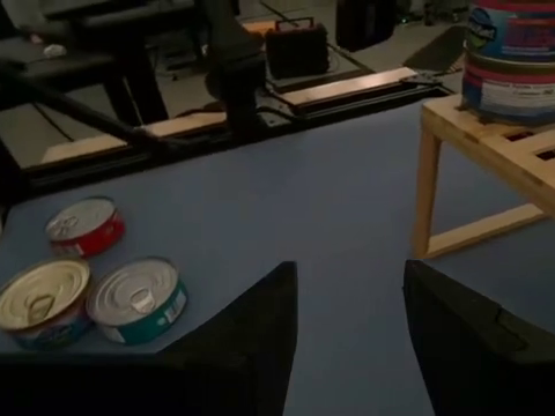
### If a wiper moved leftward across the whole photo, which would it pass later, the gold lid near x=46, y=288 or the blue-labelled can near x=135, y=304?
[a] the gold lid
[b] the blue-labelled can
[a] the gold lid

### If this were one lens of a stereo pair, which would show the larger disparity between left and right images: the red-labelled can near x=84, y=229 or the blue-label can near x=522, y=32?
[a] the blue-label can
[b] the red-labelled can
[a] the blue-label can

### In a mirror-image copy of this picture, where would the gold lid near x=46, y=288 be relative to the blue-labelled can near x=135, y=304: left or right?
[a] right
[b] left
[a] right

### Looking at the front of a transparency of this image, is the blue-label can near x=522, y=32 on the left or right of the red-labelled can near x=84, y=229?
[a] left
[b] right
[b] right

